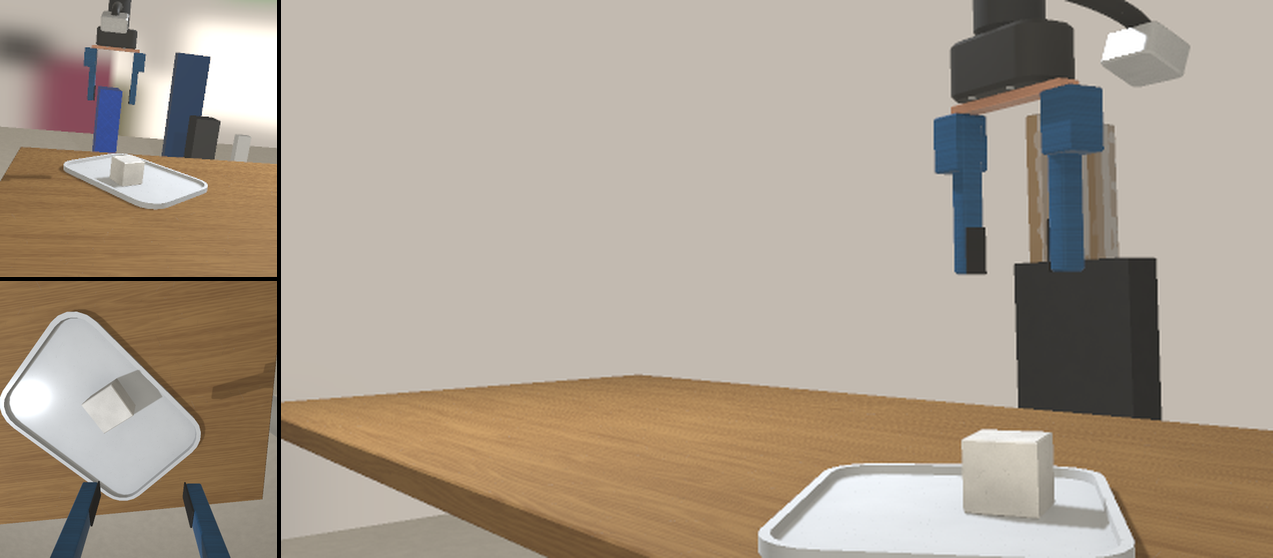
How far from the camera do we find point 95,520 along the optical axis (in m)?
1.608

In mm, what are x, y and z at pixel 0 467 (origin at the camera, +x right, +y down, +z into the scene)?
(-249, 86, 357)

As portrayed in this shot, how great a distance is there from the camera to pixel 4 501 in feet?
1.268

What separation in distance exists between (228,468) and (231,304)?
25.5 cm

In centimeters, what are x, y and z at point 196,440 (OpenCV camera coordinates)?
(9.4, 3.4, 31.1)

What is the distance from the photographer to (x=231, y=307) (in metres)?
0.251

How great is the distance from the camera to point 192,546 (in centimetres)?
167.9

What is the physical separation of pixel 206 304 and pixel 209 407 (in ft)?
0.467

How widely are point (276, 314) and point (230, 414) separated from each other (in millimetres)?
146

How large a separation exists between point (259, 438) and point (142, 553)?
1.839 metres

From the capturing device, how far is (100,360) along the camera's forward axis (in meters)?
0.279

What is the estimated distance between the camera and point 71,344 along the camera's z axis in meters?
0.273

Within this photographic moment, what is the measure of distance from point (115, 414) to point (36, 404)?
0.457 ft

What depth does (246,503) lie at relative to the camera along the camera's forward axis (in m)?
1.486

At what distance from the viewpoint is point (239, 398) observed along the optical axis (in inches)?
11.56

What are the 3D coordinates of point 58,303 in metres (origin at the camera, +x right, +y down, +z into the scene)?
(-0.106, -0.153, 0.258)

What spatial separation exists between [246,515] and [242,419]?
1604 millimetres

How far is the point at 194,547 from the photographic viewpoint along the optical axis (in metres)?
1.681
